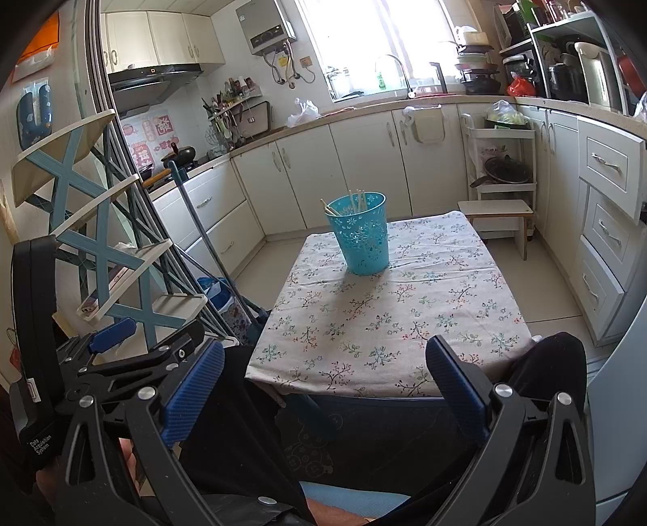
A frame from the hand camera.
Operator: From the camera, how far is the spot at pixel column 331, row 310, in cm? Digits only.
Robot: 51.0
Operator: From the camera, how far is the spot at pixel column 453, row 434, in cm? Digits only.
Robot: 53.9
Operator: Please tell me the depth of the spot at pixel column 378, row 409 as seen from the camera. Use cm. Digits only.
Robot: 69.6
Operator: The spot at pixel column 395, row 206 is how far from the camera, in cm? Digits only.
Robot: 149.1
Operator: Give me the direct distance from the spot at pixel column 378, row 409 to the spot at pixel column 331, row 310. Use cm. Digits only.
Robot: 43.5
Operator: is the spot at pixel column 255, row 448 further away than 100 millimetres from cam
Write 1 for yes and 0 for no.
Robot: 1
